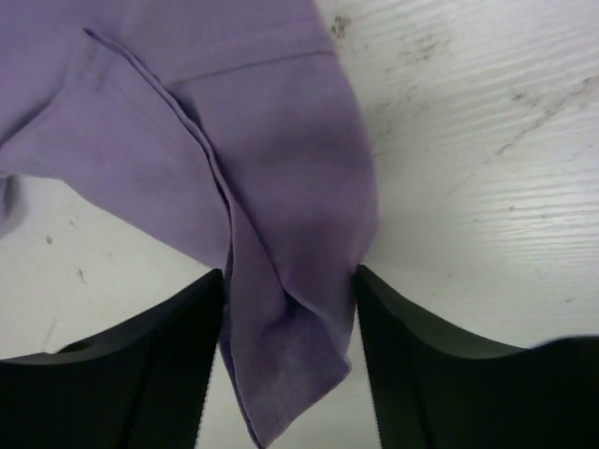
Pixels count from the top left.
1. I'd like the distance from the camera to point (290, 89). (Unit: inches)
5.5 inches
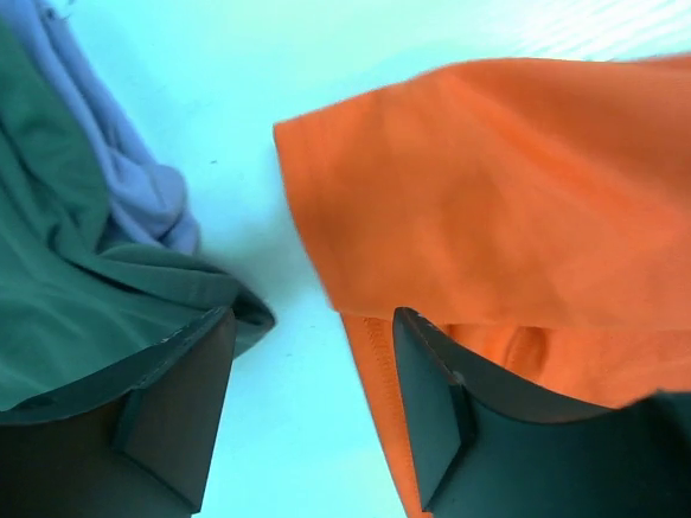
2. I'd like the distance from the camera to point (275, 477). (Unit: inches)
10.1 inches
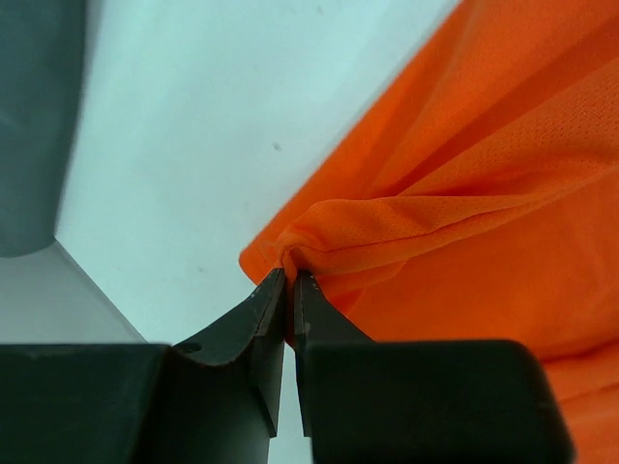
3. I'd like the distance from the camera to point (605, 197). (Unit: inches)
5.0 inches
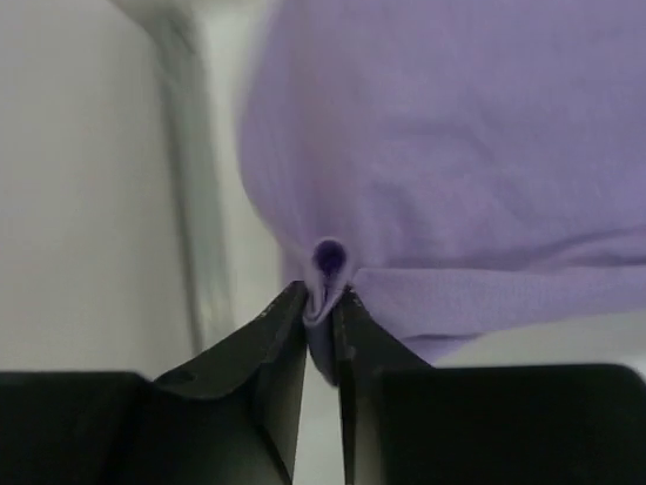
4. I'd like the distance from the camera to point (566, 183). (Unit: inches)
10.8 inches
